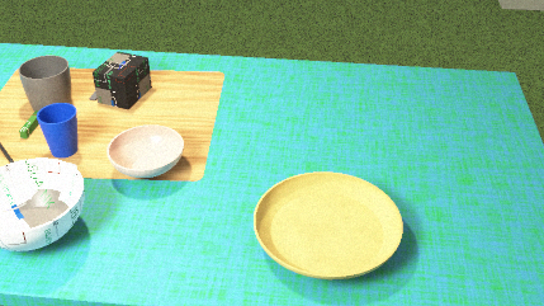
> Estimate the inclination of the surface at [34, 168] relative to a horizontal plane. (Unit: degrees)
82
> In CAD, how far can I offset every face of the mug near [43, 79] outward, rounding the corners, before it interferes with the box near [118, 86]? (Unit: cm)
4.3
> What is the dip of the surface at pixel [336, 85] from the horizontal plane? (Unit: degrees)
0
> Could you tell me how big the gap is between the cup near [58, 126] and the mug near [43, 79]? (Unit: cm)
8.3
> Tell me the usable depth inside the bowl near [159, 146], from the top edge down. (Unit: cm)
4.0
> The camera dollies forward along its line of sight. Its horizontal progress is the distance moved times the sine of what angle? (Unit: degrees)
52
